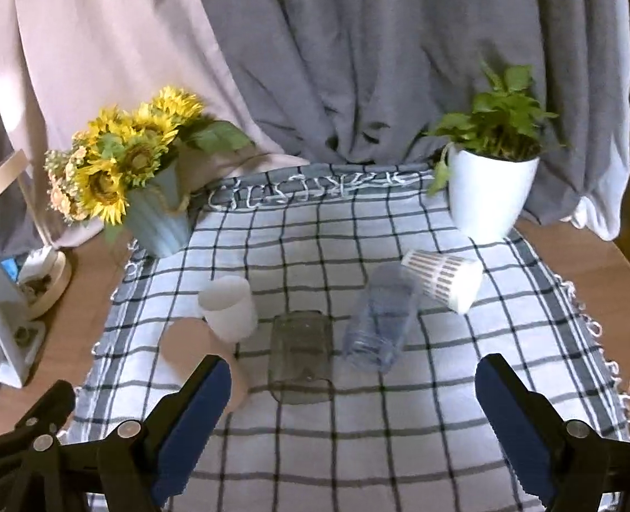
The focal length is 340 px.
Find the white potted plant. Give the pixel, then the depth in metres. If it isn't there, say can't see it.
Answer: x=492, y=193, 0.426 m
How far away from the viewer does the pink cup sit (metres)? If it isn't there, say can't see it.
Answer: 0.302 m.
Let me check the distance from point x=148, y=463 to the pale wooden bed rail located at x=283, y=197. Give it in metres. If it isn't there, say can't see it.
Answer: can't see it
